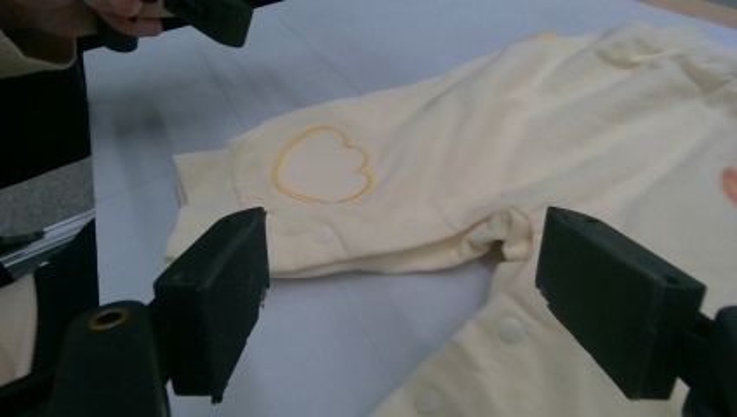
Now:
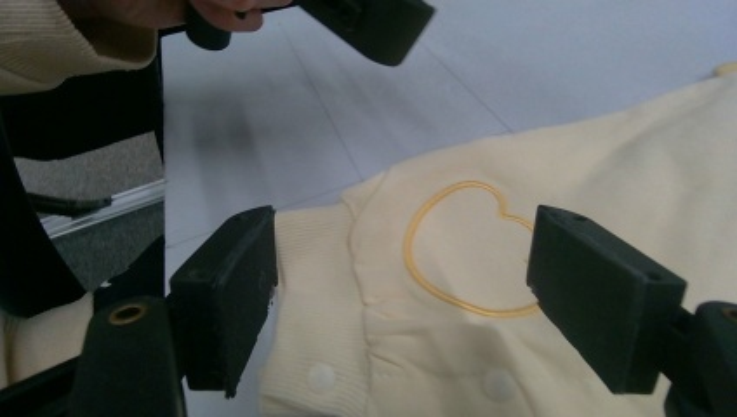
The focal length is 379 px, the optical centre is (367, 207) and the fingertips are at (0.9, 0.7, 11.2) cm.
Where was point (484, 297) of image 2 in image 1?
[326, 194]
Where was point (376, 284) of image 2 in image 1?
[249, 192]
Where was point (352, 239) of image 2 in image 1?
[234, 169]
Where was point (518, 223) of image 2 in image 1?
[357, 150]
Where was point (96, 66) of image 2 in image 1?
[25, 67]
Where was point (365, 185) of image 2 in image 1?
[244, 135]
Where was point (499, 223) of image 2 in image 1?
[343, 151]
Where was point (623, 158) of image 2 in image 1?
[430, 105]
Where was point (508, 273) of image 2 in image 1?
[345, 179]
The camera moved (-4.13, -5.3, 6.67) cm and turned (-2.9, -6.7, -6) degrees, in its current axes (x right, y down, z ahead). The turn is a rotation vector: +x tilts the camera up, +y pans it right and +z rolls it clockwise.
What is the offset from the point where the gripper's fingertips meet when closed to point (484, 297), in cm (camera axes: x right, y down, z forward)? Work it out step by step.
Same point in image 1: (326, 194)
Lens distortion: small
With the camera's turn undone = (326, 194) rotated by (2.9, 6.7, 6) degrees = (373, 173)
Parallax in y = 173 − 297 = -124 px
Pixels from centre = 173 − 207 = -34 px
Depth = (focal length × move down − pixels from centre × move ahead) / parallax = (379 × (-5.3) − (-34) × 6.67) / (-124) = (-2008.7 − (-226.78)) / (-124) = -1781.92 / (-124) = 14.4 cm
Right of the camera = (x − centre x) × depth / focal length = (484 − 367) × 14.4 / 379 = 4.4 cm
Down from the camera = (y − centre y) × depth / focal length = (297 − 207) × 14.4 / 379 = 3.4 cm
From the fingertips = (right, down, depth) − fingertips = (4.4, 3.4, 14.4) − (0.9, 0.7, 11.2) = (3.5, 2.7, 3.2) cm
Between the fingers? no
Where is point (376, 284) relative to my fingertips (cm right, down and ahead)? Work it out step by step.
Same point in image 1: (249, 192)
Lens distortion: small
With the camera's turn undone = (249, 192) rotated by (2.9, 6.7, 6) degrees = (299, 164)
Parallax in y = 164 − 284 = -120 px
Pixels from centre = 164 − 207 = -43 px
Depth = (focal length × move down − pixels from centre × move ahead) / parallax = (379 × (-5.3) − (-43) × 6.67) / (-120) = (-2008.7 − (-286.81)) / (-120) = -1721.89 / (-120) = 14.3 cm
Right of the camera = (x − centre x) × depth / focal length = (376 − 367) × 14.3 / 379 = 0.3 cm
Down from the camera = (y − centre y) × depth / focal length = (284 − 207) × 14.3 / 379 = 2.9 cm
From the fingertips = (right, down, depth) − fingertips = (0.3, 2.9, 14.3) − (0.9, 0.7, 11.2) = (-0.6, 2.2, 3.1) cm
Between the fingers? no
